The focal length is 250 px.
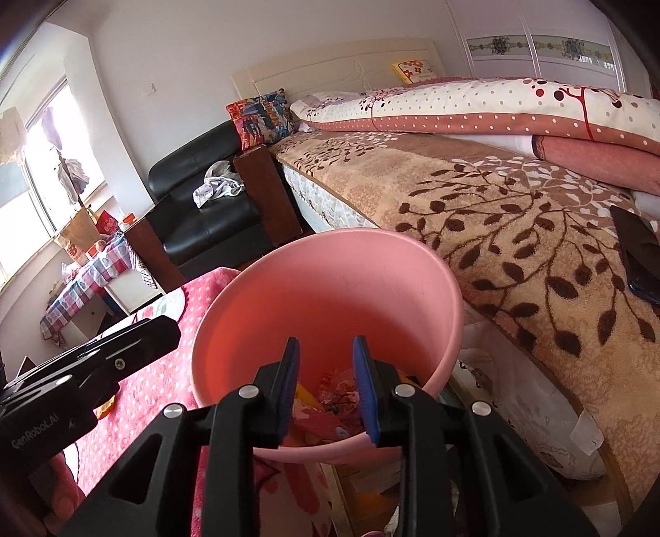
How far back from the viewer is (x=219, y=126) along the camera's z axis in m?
1.395

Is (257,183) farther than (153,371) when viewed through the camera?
Yes

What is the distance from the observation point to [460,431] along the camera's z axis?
0.206ft

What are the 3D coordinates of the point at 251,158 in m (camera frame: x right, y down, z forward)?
(-0.369, -0.585, 1.079)

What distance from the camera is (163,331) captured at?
0.346ft

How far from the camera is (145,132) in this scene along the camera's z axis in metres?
1.276

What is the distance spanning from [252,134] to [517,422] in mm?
1716

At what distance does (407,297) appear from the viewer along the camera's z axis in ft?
0.841

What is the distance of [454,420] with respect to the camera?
67mm

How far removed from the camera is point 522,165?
0.878 ft

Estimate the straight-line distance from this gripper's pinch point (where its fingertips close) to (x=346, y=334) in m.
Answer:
0.214

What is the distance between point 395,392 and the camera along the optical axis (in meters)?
0.077

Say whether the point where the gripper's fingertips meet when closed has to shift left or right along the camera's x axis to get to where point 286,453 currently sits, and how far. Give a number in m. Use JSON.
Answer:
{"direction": "left", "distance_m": 0.023}

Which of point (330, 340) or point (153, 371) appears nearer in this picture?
point (153, 371)

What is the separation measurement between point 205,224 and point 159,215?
1.117 ft

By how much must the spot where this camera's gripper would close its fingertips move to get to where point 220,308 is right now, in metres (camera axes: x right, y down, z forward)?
(-0.110, -0.008, 0.110)

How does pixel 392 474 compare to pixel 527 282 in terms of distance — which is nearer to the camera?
pixel 527 282

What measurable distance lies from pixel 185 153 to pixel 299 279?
5.495 ft

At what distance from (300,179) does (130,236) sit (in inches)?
38.56

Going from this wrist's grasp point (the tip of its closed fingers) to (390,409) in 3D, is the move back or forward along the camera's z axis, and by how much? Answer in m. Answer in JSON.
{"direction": "back", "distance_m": 0.056}

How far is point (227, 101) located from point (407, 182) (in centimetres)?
173.4

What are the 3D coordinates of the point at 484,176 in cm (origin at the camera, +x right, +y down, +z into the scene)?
(21.3, -14.2, 27.7)

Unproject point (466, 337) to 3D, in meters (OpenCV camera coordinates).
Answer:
(0.171, 0.069, 0.275)

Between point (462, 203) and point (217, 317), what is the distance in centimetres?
29.9

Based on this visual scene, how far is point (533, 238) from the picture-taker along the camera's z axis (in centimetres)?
18.3

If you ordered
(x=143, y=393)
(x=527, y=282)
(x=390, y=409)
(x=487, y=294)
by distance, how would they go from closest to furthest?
(x=390, y=409)
(x=527, y=282)
(x=487, y=294)
(x=143, y=393)

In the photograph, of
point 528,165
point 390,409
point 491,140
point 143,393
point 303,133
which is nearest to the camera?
point 390,409
